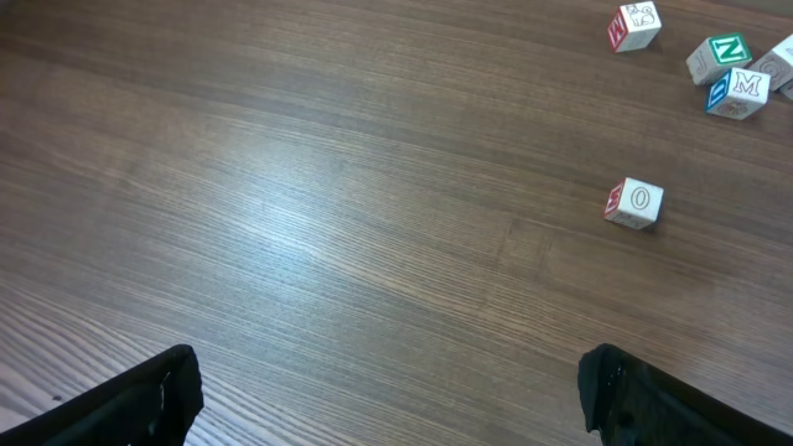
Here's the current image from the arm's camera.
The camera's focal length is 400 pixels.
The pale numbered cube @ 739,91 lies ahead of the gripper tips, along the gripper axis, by 299 millimetres.
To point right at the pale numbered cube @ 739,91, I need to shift 303 millimetres to the right and 23 millimetres up.
